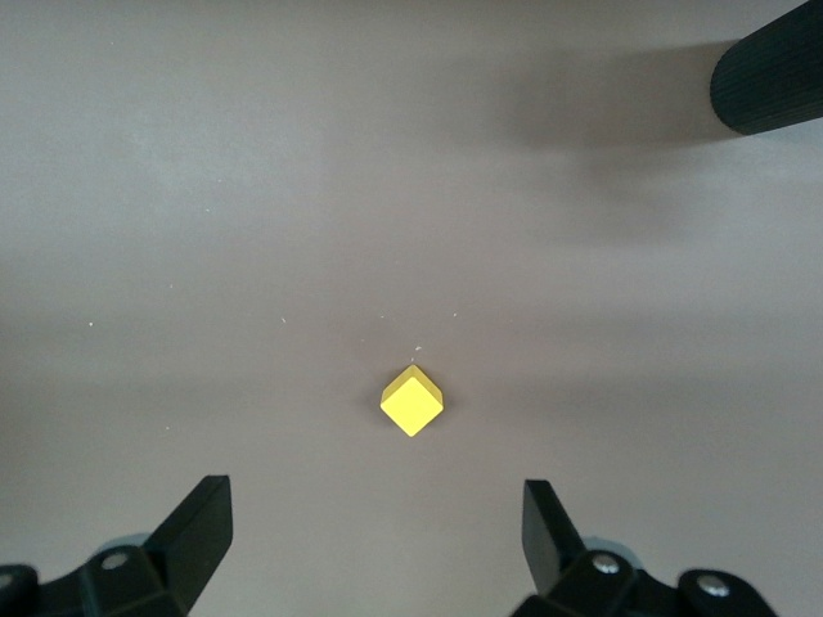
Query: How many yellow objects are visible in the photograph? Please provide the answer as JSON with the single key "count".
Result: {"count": 1}
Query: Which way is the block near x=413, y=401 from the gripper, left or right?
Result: Right
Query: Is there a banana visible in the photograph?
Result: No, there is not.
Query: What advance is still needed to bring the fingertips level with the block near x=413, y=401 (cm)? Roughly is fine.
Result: 35 cm
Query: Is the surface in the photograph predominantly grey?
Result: Yes, the surface is predominantly grey.
